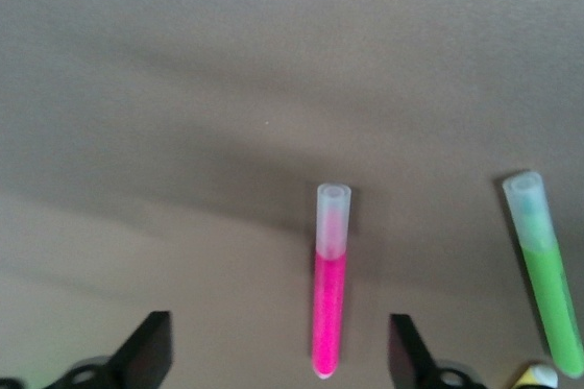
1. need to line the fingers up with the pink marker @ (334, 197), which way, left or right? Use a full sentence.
To line up with the pink marker @ (334, 197), the gripper must shift right.
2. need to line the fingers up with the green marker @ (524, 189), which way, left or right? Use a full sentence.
To line up with the green marker @ (524, 189), the gripper must shift right.
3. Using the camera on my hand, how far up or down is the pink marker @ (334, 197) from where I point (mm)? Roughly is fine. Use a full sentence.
In the eye-in-hand camera, the up/down gap between the gripper's aim and the pink marker @ (334, 197) is 56 mm up.
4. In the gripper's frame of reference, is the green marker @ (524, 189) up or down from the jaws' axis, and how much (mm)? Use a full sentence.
In the gripper's own frame, the vertical correction needed to align with the green marker @ (524, 189) is 61 mm up.
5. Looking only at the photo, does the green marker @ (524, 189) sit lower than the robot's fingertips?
No.
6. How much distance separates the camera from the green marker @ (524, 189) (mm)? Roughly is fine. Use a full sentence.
The green marker @ (524, 189) is at a depth of 174 mm.
